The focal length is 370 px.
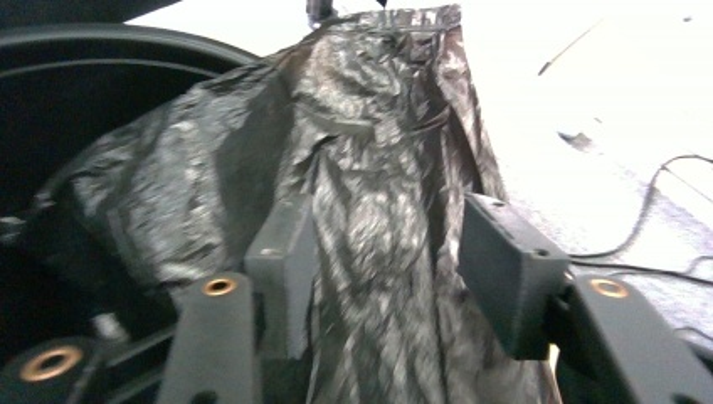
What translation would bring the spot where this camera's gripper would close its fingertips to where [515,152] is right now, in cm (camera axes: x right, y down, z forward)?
(59.5, -19.3, 126.8)

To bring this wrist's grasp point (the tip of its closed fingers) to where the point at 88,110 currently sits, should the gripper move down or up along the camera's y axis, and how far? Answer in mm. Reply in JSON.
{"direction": "up", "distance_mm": 53}

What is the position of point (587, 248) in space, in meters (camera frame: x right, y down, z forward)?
(0.781, 0.158, 1.224)

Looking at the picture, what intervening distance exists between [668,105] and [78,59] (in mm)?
2171

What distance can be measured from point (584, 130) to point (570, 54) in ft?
1.538

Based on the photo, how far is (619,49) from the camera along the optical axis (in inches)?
69.92

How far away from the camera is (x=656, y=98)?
165.8 cm

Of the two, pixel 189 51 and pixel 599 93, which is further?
pixel 599 93

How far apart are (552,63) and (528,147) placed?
1.769ft

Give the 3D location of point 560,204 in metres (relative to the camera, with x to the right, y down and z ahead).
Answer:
(0.728, 0.011, 1.293)

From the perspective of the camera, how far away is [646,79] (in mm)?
1704

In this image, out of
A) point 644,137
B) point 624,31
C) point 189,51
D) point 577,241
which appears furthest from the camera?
point 624,31

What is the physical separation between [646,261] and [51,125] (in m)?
1.572

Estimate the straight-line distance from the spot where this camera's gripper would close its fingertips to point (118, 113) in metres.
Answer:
0.163

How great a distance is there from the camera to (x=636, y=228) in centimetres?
129.7

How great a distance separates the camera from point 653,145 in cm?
151.3

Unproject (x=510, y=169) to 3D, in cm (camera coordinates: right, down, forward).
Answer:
(56.7, -11.8, 133.8)

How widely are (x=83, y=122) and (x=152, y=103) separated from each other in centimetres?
3.6

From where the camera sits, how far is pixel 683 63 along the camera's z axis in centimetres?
178.6

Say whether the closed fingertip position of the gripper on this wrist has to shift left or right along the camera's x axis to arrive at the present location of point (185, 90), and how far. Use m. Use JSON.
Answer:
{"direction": "left", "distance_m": 0.097}

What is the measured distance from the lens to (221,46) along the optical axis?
179mm

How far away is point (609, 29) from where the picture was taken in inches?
72.31

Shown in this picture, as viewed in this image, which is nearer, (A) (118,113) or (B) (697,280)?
(A) (118,113)

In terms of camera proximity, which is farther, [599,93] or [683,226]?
[599,93]

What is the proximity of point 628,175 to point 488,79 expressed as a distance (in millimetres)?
663

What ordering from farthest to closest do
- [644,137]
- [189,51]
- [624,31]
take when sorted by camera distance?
[624,31] > [644,137] > [189,51]

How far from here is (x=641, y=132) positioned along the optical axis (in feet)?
5.051
